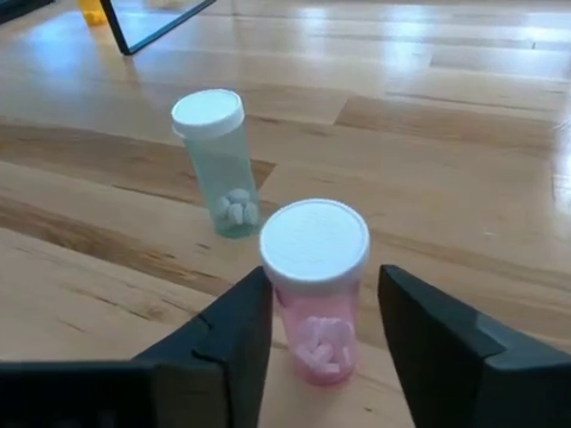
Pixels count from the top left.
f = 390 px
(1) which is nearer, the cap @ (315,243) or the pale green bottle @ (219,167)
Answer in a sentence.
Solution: It looks like the cap is nearer.
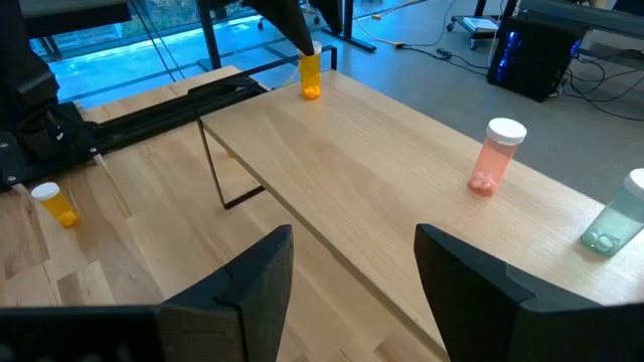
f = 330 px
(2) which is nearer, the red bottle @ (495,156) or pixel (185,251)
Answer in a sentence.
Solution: It looks like the red bottle @ (495,156) is nearer.
